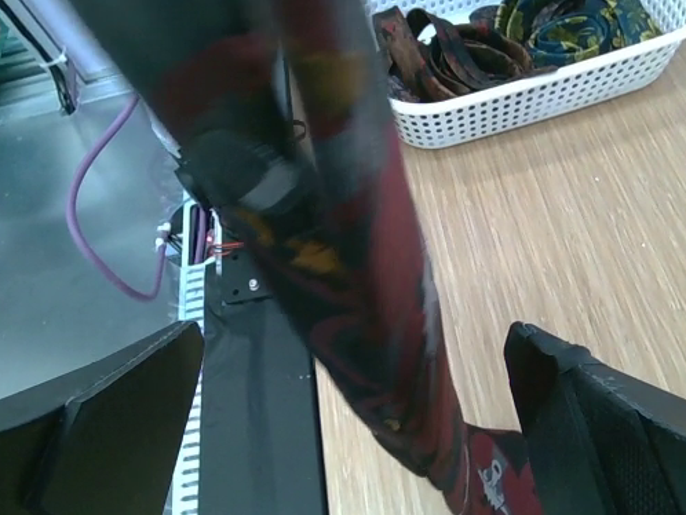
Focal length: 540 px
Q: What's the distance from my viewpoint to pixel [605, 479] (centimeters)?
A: 9.1 centimeters
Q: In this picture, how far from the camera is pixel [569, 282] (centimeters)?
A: 47.2 centimeters
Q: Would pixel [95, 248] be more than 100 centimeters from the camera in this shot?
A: no
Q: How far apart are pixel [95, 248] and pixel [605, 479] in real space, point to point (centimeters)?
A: 61.5 centimeters
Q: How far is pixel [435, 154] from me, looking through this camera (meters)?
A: 0.574 meters
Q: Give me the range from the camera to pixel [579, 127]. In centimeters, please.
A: 55.5 centimeters
